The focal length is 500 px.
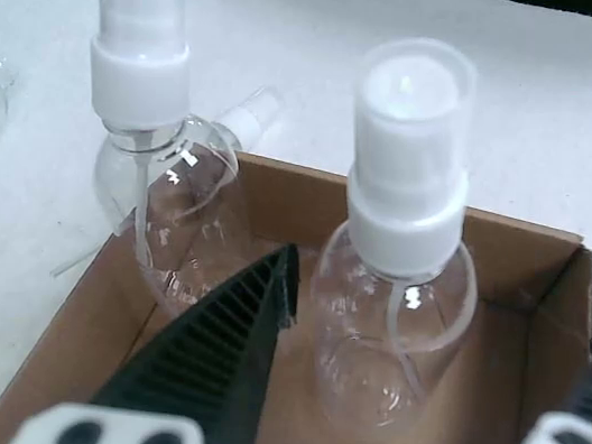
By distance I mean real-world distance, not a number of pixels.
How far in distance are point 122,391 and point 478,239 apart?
14.2 cm

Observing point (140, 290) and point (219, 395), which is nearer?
point (219, 395)

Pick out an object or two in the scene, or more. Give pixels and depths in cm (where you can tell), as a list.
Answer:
- clear capped bottle (405, 273)
- sprayer bottle (157, 182)
- box (526, 273): 19.3 cm

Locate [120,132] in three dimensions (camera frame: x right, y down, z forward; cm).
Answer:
(-4.3, -2.2, 12.7)

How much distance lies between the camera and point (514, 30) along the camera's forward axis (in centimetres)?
34.5

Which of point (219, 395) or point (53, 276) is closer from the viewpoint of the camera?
point (219, 395)

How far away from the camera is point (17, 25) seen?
0.366 m

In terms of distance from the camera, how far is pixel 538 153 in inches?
10.73

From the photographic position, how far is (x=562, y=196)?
0.253m

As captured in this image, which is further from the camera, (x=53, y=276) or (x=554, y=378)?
(x=53, y=276)

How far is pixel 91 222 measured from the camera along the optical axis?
0.254m

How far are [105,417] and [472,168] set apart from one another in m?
0.233

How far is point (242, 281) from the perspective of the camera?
0.389ft

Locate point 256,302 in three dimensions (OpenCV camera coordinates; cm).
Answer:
(-0.9, 1.8, 11.3)

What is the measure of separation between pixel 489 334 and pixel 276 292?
0.124m

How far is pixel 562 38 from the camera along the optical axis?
337 millimetres

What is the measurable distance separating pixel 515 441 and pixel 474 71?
22.6 centimetres

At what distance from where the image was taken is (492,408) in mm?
191
